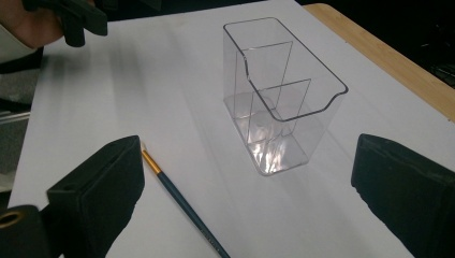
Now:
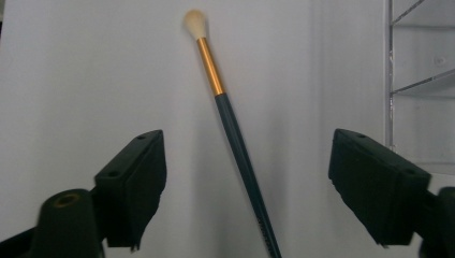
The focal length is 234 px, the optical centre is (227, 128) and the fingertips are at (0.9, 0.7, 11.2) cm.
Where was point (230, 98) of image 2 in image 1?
[167, 175]
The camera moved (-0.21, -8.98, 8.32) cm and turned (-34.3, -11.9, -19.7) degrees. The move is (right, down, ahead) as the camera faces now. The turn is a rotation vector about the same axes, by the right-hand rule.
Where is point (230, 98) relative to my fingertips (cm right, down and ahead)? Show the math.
Same point in image 1: (167, 175)
Lens distortion: small
Corrected for the turn = (167, 175) rotated by (34.3, 11.9, 19.7) degrees = (227, 16)
Parallax in y = 16 - 98 = -82 px
Pixels from centre = 16 - 128 = -112 px
Depth = (focal length * move down - pixels from centre * move ahead) / parallax = (234 * (-8.98) - (-112) * 8.32) / (-82) = (-2101.32 - (-931.84)) / (-82) = -1169.48 / (-82) = 14.3 cm
Right of the camera = (x - centre x) * depth / focal length = (230 - 227) * 14.3 / 234 = 0.2 cm
Down from the camera = (y - centre y) * depth / focal length = (98 - 128) * 14.3 / 234 = -1.8 cm
From the fingertips = (right, down, depth) - fingertips = (0.2, -1.8, 14.3) - (0.9, 0.7, 11.2) = (-0.7, -2.5, 3.1) cm
Between the fingers? no
